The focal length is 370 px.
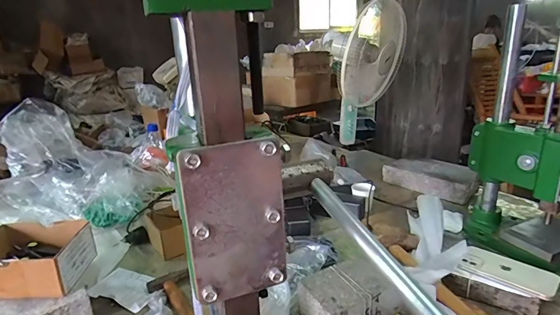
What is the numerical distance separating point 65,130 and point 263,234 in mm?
1167

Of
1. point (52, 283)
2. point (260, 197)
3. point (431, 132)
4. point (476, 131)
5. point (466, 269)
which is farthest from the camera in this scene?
point (431, 132)

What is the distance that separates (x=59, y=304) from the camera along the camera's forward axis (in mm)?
555

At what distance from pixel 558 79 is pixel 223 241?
0.654 meters

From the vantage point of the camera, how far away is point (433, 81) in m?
1.873

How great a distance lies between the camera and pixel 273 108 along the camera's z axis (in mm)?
1956

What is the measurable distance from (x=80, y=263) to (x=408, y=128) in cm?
179.1

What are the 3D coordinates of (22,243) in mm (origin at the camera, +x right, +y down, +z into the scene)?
(-451, 150, 644)

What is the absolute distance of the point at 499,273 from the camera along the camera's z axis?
0.620 metres

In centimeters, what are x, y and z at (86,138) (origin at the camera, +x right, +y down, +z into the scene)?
(-133.9, -13.4, 253.8)

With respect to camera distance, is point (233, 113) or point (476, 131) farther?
point (476, 131)

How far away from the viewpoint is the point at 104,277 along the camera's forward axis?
72.6 centimetres

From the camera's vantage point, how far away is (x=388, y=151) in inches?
90.22

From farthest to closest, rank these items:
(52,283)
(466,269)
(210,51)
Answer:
1. (466,269)
2. (52,283)
3. (210,51)

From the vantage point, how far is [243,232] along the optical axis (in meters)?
0.288

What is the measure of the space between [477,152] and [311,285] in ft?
1.521

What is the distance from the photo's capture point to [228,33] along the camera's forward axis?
247mm

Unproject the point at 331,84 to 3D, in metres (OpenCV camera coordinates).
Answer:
(0.289, -0.416, 2.078)

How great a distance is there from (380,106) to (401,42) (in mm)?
613

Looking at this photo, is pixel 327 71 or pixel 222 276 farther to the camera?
pixel 327 71

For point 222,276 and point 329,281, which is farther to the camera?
point 329,281

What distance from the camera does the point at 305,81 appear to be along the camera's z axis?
186.8 cm

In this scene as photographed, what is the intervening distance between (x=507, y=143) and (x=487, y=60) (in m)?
1.898
